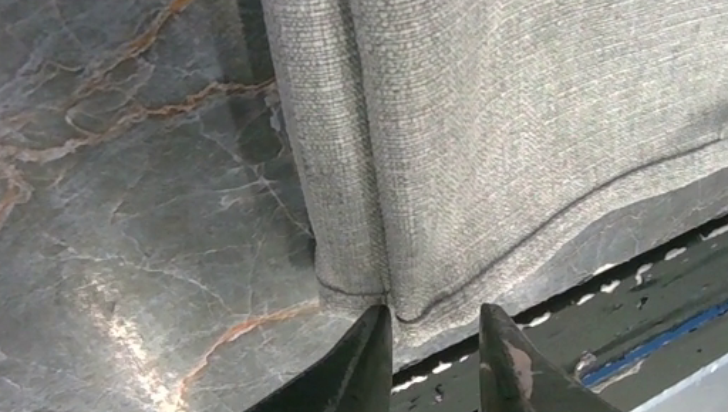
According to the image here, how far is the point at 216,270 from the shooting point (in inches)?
5.80

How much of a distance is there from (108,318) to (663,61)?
0.155 m

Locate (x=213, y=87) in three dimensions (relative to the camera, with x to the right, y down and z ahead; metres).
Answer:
(-0.028, -0.022, 0.122)

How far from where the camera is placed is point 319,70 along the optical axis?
4.70 inches

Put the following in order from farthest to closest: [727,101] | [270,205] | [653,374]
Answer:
[653,374] → [727,101] → [270,205]

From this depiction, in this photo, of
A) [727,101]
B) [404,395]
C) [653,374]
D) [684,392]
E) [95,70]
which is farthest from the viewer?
[684,392]

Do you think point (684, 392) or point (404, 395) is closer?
point (404, 395)

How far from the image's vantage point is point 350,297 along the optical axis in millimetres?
161

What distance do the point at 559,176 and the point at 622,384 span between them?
0.157 meters

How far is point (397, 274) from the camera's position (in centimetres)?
15.3

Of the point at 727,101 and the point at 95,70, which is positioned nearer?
the point at 95,70

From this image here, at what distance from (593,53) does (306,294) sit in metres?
0.096

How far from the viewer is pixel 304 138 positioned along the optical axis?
0.129 metres

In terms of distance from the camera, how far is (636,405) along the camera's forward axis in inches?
11.88

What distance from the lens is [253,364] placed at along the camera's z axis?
17.1 cm

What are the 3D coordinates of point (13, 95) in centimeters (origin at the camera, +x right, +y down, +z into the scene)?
(-5.7, -1.8, 11.0)

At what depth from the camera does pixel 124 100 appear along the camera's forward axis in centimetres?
11.7

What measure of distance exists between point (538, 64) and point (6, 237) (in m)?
0.118

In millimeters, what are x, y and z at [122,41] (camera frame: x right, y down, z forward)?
(-40, -28, 112)

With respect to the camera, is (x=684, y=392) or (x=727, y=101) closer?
(x=727, y=101)

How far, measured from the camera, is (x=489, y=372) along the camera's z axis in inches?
4.23

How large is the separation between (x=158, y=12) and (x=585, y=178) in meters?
0.122
